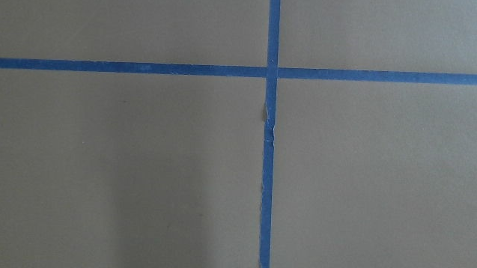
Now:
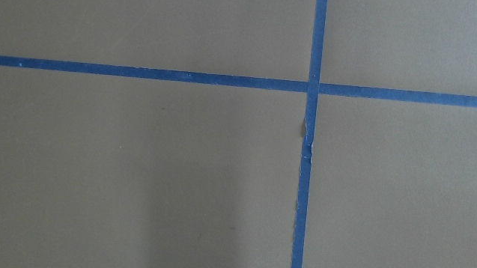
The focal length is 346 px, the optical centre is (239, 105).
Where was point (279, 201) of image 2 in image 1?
[245, 185]
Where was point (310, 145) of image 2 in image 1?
[272, 129]
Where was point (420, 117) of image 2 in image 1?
[375, 96]
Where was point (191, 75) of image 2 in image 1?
[150, 66]
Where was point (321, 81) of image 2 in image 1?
[279, 65]
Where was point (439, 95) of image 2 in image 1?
[392, 73]
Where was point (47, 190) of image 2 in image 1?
[10, 191]
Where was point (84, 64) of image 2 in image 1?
[40, 61]
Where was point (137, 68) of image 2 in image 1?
[94, 62]
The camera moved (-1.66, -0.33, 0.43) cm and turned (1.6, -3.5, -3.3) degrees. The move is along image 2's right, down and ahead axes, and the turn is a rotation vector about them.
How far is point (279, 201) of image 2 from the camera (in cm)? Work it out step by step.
Match in image 1: (245, 185)
Lens distortion: small
With the camera's turn undone = (245, 185) rotated by (-1.6, 3.5, 3.3) degrees = (261, 196)
Shift in x = 261 − 279 = -18 px
Pixels from centre = 261 − 239 = 22 px
Depth = (focal length × move right − pixels from centre × move ahead) ÷ shift = (346 × (-1.66) − 22 × 0.43) ÷ (-18) = (-574.36 − 9.46) ÷ (-18) = -583.82 ÷ (-18) = 32.4 cm
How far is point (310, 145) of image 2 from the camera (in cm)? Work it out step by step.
Match in image 1: (272, 129)
Lens distortion: small
With the camera's turn undone = (272, 129) rotated by (-1.6, 3.5, 3.3) degrees = (292, 141)
Shift in x = 292 − 310 = -18 px
Pixels from centre = 292 − 239 = 53 px
Depth = (focal length × move right − pixels from centre × move ahead) ÷ shift = (346 × (-1.66) − 53 × 0.43) ÷ (-18) = (-574.36 − 22.79) ÷ (-18) = -597.15 ÷ (-18) = 33.2 cm
